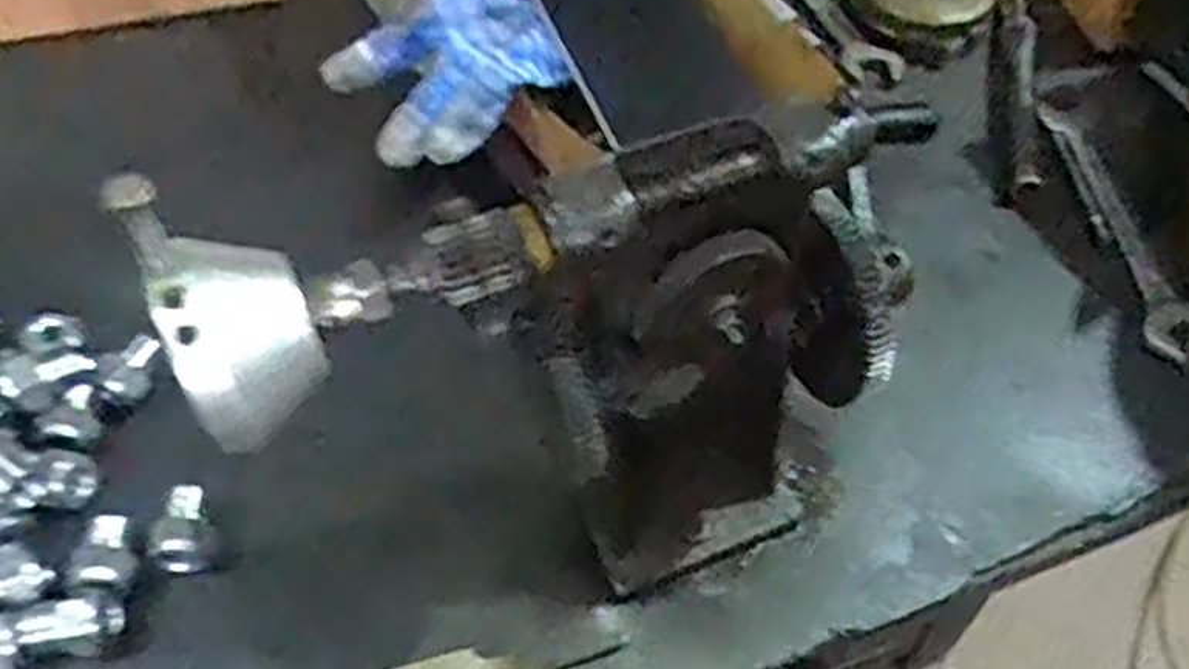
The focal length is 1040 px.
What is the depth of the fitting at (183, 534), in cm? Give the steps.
Edge pixels: (183, 484), (183, 575)
Real size ≈ 3.4 cm
Size in pixels = 575 − 484 = 91 px
Depth = focal length × real size ÷ size in pixels = 1040 × 3.4 ÷ 91 = 38.9 cm
